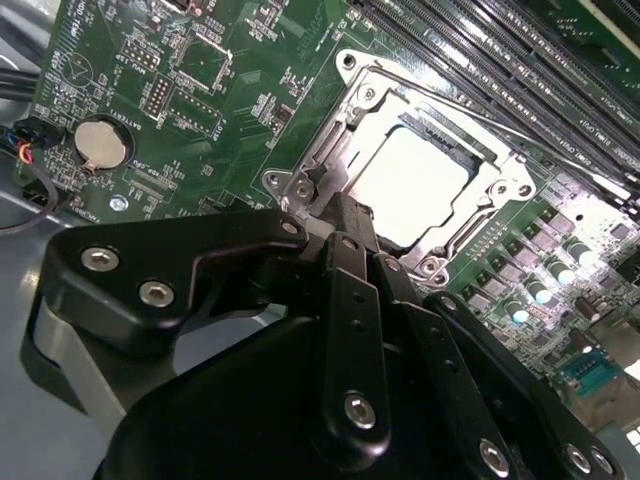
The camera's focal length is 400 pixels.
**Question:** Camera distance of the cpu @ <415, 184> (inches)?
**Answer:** Roughly 6.5 inches.

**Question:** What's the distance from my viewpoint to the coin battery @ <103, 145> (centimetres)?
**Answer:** Estimated at 15.9 centimetres.

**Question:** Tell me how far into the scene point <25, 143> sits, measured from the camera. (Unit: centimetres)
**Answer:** Somewhere near 14.6 centimetres.

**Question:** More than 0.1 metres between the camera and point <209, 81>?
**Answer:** yes

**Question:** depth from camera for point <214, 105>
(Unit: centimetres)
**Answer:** The depth is 15.7 centimetres.

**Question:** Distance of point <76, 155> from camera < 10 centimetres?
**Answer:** no

